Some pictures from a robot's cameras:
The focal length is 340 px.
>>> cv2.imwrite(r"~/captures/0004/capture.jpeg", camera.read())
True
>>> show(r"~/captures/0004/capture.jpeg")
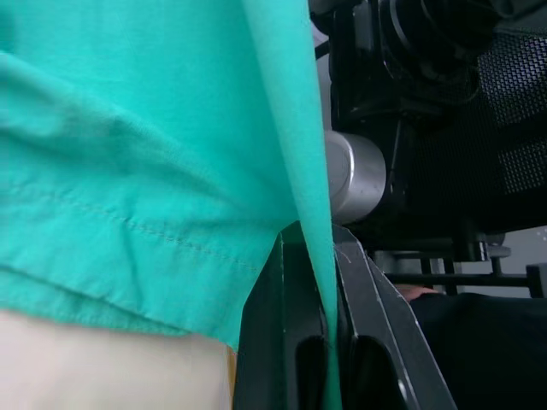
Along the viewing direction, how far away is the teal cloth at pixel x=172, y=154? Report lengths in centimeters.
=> 9.7 cm
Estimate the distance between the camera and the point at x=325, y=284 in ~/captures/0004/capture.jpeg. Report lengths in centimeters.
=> 6.5 cm
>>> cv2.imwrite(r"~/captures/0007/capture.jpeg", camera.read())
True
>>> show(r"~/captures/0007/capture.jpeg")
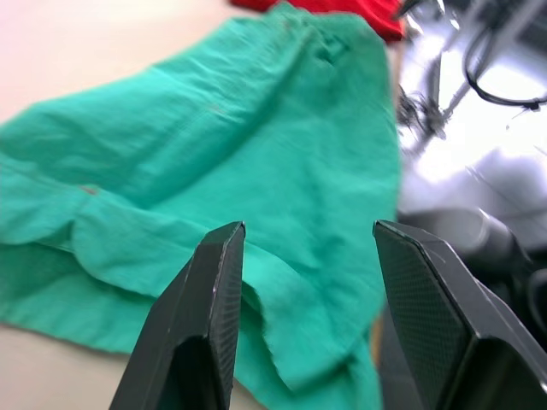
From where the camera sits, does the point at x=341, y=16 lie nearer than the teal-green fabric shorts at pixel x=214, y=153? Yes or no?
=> No
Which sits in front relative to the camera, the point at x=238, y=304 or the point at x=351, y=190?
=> The point at x=238, y=304
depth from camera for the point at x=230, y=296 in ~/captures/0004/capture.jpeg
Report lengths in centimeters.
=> 10.3 cm
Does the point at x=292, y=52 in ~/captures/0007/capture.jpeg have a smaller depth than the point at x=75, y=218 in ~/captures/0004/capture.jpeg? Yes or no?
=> No
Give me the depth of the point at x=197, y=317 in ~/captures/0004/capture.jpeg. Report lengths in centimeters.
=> 10.1 cm
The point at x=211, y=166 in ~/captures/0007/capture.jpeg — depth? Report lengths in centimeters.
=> 24.6 cm
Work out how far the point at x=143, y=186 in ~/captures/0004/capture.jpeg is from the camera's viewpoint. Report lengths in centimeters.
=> 9.7 cm
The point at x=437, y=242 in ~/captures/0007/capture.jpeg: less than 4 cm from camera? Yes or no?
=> No
